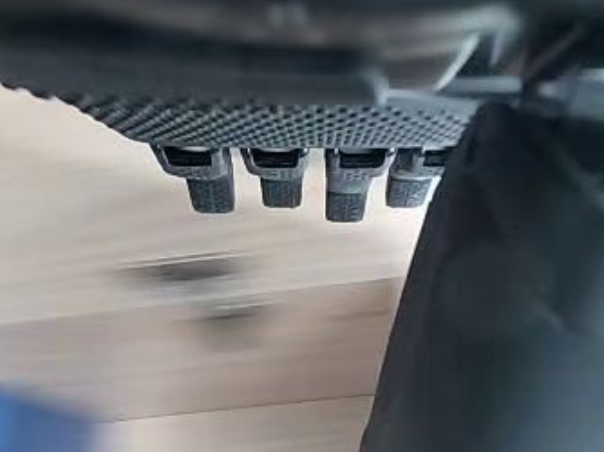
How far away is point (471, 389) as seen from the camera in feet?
0.17

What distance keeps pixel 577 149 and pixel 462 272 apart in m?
0.01

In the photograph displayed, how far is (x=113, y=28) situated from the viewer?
0.05 m

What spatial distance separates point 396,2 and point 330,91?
1.2 cm

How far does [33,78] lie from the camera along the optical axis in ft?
0.19

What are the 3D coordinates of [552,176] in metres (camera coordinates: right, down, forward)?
(0.022, -0.004, 0.048)

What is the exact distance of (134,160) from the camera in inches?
8.20

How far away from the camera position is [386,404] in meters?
0.06

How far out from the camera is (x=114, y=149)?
204 mm

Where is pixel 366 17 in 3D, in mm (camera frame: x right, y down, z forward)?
(5, -17, 48)

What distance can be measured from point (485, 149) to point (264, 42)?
0.89 inches

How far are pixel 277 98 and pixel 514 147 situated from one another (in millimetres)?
24

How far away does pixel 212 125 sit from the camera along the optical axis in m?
0.08

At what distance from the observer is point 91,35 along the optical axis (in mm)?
51

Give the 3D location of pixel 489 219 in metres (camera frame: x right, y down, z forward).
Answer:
(0.018, -0.001, 0.052)

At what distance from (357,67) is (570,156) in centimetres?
2.1

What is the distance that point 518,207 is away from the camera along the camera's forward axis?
0.05 metres

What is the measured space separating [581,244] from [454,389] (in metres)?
0.02
